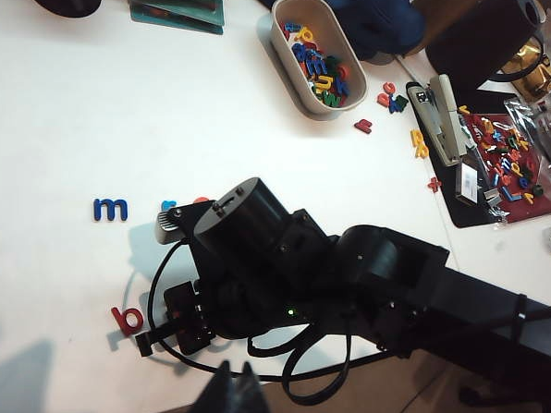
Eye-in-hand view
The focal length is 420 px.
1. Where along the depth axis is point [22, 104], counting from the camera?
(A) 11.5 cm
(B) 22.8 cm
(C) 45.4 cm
C
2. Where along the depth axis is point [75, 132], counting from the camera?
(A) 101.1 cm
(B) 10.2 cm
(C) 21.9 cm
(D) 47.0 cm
D
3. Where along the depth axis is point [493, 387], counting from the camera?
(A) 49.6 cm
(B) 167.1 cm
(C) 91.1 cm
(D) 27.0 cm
B
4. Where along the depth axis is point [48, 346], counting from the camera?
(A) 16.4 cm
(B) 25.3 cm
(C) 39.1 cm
C
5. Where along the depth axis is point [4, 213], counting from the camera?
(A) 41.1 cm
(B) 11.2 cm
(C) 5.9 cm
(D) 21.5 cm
A
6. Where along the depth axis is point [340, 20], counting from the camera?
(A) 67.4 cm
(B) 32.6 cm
A
